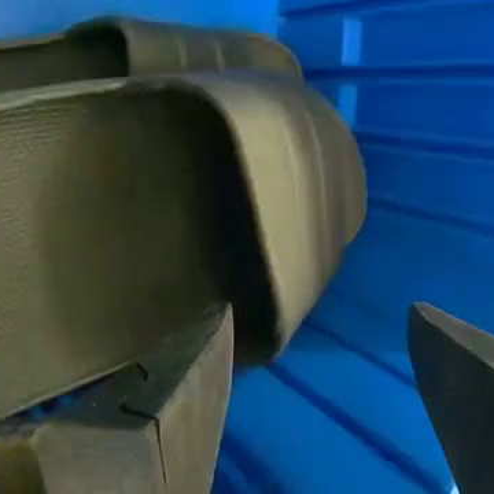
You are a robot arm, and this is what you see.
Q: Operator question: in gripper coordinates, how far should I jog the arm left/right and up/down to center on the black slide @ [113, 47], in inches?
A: The gripper should go 2.9 in to the left and 2.6 in up.
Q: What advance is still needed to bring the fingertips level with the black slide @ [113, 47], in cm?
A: Around 8.0 cm to go.
